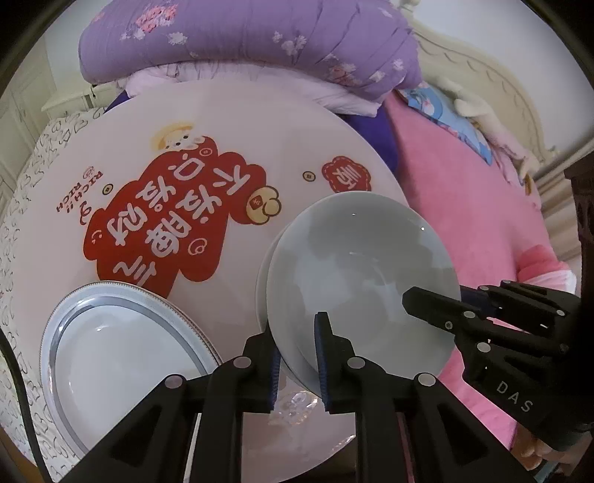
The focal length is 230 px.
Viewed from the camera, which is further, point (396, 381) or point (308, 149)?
point (308, 149)

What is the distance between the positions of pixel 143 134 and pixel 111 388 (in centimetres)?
37.3

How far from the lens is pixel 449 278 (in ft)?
0.51

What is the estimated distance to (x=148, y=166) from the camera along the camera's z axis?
0.930 feet

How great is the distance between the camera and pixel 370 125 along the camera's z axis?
26.77 inches

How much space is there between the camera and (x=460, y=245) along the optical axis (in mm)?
600

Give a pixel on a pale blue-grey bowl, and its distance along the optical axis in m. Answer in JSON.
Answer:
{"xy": [356, 268], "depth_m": 0.161}

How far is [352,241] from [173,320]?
0.16 metres

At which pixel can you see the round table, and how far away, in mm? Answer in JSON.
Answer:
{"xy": [260, 130], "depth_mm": 347}

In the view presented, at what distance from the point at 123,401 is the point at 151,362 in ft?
0.18

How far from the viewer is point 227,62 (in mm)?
541

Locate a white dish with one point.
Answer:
[262,275]

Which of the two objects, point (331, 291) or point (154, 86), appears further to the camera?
point (154, 86)

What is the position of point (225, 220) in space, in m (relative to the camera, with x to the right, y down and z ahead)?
(-0.084, -0.047, 0.278)

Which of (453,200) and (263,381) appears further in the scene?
(453,200)

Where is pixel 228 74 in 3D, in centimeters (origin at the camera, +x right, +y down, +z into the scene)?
(-21.6, -60.2, 58.3)

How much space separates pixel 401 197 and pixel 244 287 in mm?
287

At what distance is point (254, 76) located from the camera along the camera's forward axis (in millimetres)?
601

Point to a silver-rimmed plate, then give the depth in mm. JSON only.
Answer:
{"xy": [123, 357], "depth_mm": 163}

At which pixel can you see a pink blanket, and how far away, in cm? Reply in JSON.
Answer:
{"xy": [464, 204], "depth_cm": 68.3}

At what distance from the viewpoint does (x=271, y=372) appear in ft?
0.26

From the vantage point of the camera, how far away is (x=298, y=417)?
18.8 cm
